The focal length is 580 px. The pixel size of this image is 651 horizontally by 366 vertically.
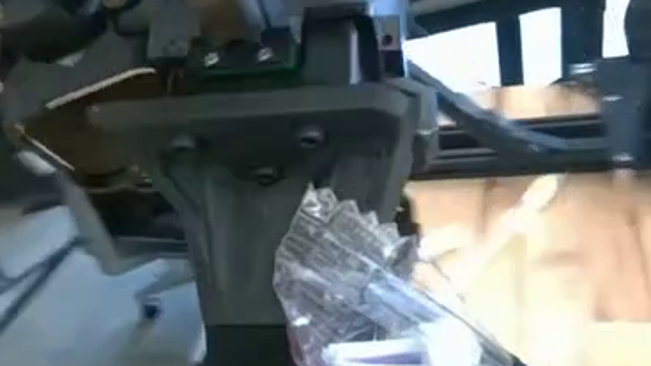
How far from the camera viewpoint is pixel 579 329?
379 millimetres

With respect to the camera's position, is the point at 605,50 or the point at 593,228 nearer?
the point at 593,228

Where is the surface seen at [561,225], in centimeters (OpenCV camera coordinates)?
(19.7, 3.5, 46.8)

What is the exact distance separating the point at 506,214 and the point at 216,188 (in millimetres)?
416

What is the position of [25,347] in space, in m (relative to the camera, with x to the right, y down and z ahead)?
(-0.962, 0.529, 1.826)

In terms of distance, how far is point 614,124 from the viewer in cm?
52.6

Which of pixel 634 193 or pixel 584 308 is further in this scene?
pixel 634 193

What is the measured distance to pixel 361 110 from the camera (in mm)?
105

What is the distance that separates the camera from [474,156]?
0.555 meters

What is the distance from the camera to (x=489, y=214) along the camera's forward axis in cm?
50.1

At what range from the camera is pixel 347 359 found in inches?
2.89

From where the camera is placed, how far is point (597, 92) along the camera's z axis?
596 millimetres

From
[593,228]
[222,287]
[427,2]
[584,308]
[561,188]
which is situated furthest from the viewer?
[427,2]

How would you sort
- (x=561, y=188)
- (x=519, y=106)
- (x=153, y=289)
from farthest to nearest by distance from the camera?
(x=153, y=289)
(x=519, y=106)
(x=561, y=188)

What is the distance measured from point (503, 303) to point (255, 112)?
356 millimetres

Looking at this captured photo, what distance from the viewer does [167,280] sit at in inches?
67.81

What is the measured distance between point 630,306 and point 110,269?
4.220 feet

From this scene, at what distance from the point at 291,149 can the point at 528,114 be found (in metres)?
0.555

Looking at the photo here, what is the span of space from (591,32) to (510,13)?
5.24 inches

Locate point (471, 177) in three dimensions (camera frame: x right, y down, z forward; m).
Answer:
(0.142, -0.005, 0.553)

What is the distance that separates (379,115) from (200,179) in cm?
4.1

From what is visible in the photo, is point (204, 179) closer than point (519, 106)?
Yes

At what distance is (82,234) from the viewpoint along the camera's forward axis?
1.373 meters
